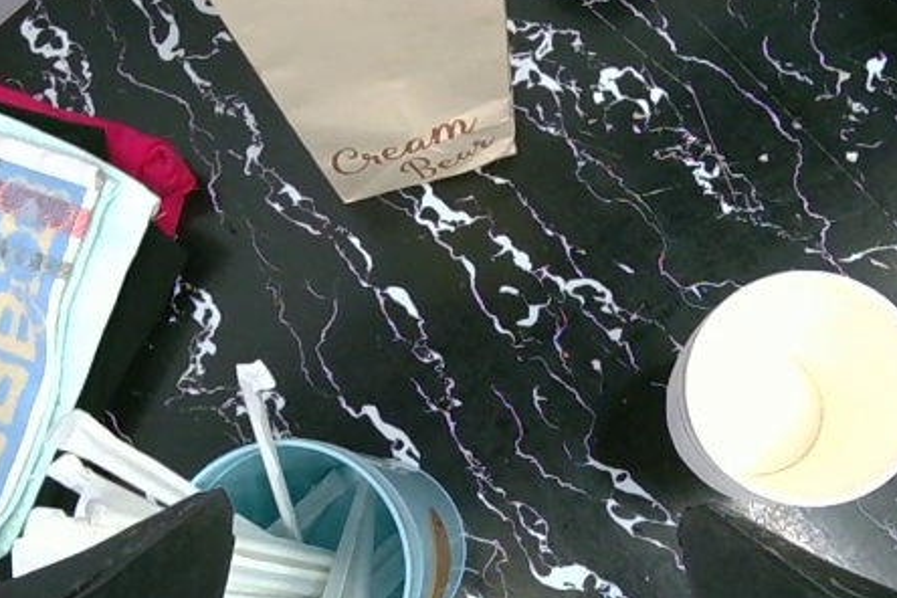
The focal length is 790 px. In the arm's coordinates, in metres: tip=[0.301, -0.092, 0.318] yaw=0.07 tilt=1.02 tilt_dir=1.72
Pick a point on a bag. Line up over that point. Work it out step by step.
Bag: at (368, 25)
Spot straight below the gripper: (535, 528)
Error right in the image ≈ -0.061 m
Error up in the image ≈ 0.207 m
Image right, in the arm's axes = (cos(yaw), sin(yaw)) = (cos(0.07), sin(0.07)) = (0.998, 0.070)
Image up, in the arm's axes = (-sin(yaw), cos(yaw)) = (-0.070, 0.998)
Move = error right × image right + error up × image up = -0.061 × (0.998, 0.070) + 0.207 × (-0.070, 0.998) = (-0.075, 0.202) m
Goal = tip + move = (0.301, -0.092) + (-0.075, 0.202) = (0.226, 0.110) m
Distance to move = √((-0.075)² + 0.202²) = 0.215 m
Lined up before moving (within 0.02 m)? 0.215 ≥ 0.02, so no
